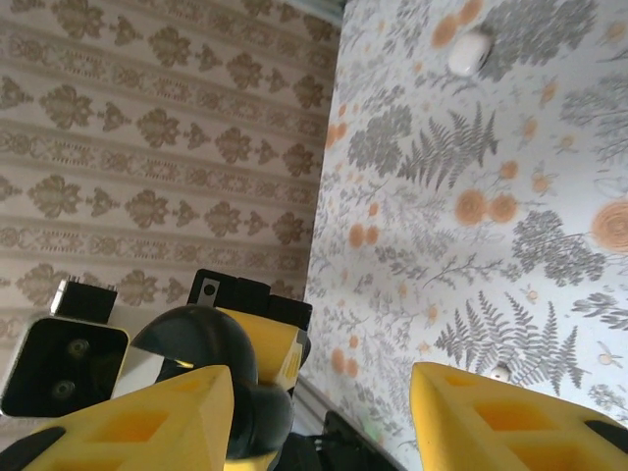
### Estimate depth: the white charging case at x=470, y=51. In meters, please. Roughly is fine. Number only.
0.43

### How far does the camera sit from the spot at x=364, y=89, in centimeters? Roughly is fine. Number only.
64

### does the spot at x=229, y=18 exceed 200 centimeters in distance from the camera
No

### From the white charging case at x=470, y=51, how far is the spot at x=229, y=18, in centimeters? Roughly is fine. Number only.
47

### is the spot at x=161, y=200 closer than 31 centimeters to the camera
No

